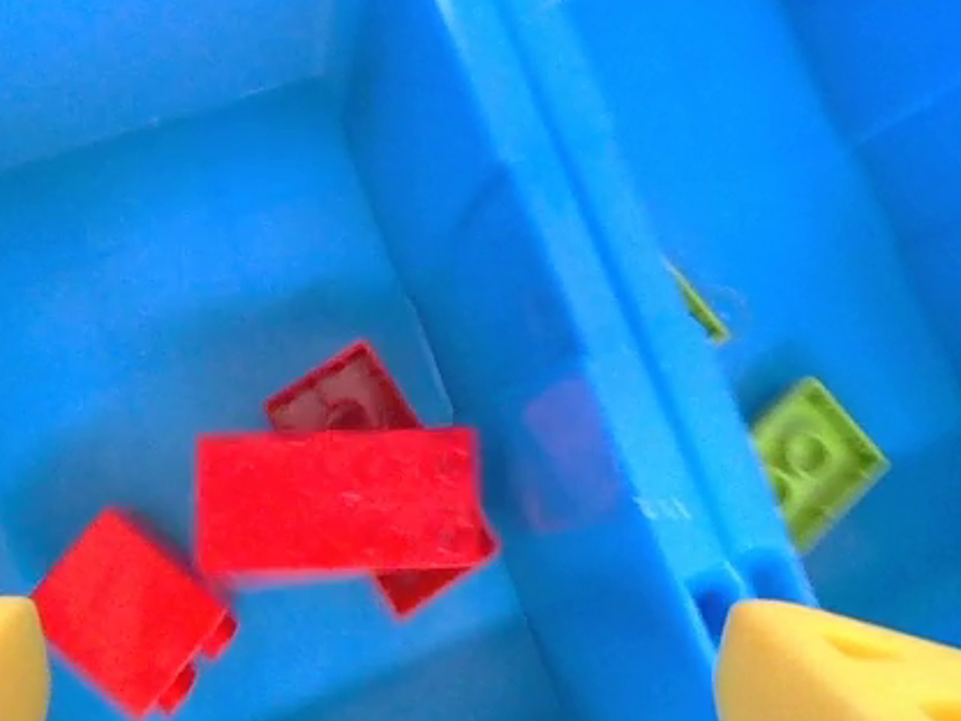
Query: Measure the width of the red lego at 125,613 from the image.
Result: approx. 42 millimeters
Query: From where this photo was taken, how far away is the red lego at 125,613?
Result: approx. 210 millimeters
